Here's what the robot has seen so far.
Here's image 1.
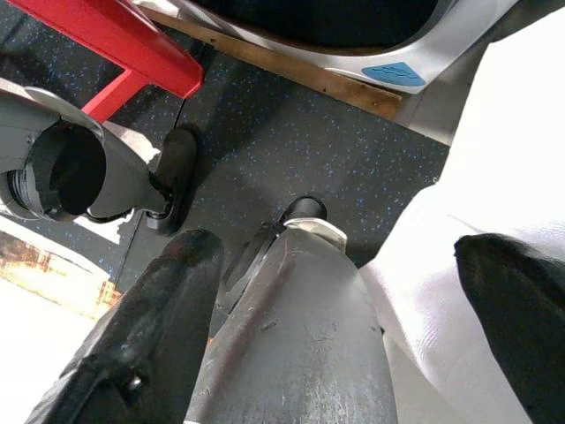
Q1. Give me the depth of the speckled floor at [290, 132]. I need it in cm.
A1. 59.8 centimeters.

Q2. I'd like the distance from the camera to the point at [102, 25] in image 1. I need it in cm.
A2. 39.8 centimeters.

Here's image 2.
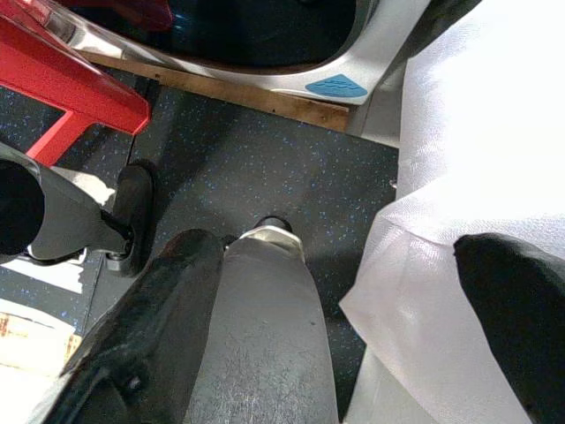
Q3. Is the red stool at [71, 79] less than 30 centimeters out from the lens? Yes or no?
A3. No.

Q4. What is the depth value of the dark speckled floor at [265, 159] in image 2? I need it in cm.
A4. 60.0 centimeters.

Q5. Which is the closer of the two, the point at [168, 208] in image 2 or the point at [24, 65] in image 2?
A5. The point at [24, 65] in image 2.

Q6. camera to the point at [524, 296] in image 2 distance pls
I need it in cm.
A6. 7.4 centimeters.

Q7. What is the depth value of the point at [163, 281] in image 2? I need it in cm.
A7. 6.8 centimeters.

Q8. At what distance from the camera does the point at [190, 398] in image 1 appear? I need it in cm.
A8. 7.8 centimeters.

